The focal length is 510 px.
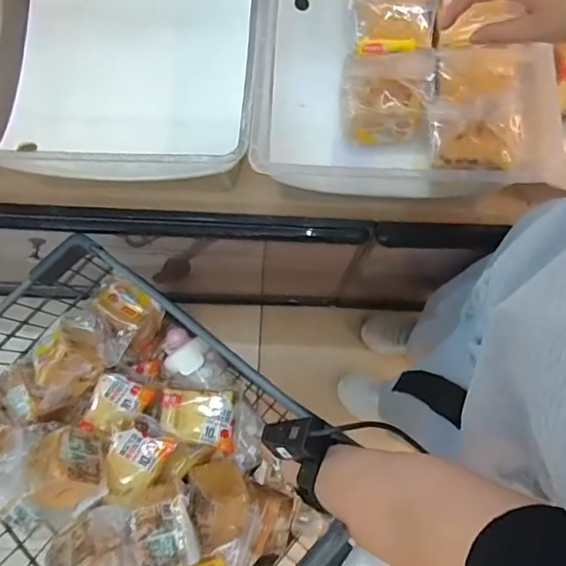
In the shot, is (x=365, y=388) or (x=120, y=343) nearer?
(x=120, y=343)

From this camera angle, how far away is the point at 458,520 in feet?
0.985

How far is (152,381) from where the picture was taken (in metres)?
0.762

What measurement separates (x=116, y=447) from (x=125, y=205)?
0.328 meters

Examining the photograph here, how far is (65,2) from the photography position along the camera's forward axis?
1.960ft

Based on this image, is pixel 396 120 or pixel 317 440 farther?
pixel 396 120

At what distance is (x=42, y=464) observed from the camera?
645mm

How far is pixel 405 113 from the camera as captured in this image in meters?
0.502

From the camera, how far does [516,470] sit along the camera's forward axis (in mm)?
371

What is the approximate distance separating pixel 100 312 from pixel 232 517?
0.335 metres

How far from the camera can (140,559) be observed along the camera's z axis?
64.1 centimetres

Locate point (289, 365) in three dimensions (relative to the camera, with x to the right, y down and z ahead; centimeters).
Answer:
(1.6, 21.0, 130.4)

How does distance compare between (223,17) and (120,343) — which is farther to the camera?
(120,343)

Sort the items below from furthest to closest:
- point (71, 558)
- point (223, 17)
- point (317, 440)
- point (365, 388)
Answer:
point (365, 388) → point (71, 558) → point (223, 17) → point (317, 440)

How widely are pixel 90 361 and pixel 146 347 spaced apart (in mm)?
95

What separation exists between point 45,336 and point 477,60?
639mm

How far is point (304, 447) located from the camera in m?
0.434

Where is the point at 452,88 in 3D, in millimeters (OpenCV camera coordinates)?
(174, -200, 508)

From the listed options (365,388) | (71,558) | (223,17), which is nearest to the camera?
(223,17)

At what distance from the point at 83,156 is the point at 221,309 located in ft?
2.703

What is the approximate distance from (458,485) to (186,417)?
0.494 meters

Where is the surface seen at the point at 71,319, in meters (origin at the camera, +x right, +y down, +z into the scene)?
(-0.315, 0.053, 0.763)

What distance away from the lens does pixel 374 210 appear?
2.054 ft
